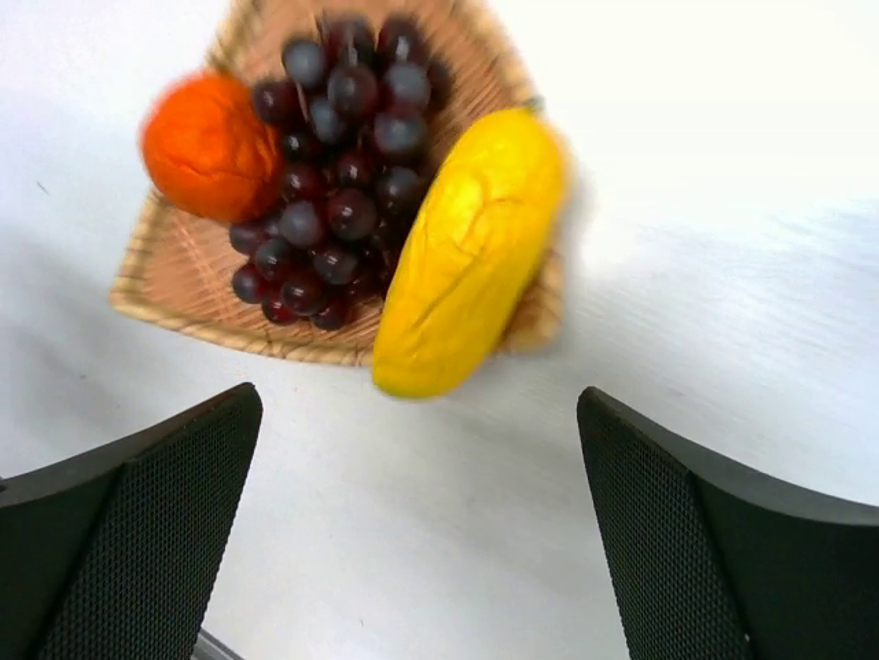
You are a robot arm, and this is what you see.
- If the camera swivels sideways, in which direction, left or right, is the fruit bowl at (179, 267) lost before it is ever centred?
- Right
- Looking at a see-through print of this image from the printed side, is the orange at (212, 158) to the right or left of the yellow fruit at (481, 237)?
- Left
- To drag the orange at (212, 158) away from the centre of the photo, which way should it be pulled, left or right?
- Left
